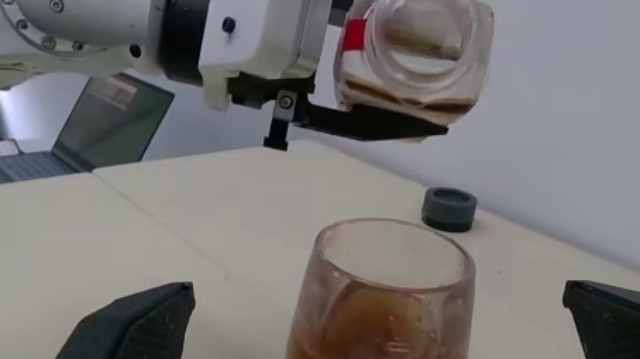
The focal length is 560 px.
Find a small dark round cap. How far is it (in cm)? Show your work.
Location: (448, 209)
Opposite edges: (423, 204), (474, 214)
Size in pixels = sqrt((474 - 423)**2 + (214 - 204)**2) = 52 px
Actual size ~ 5.9 cm
Depth = focal length * actual size / size in pixels = 560 * 5.9 / 52 = 63.5 cm
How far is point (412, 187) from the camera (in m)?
0.761
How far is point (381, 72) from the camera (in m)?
0.191
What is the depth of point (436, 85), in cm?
19.0
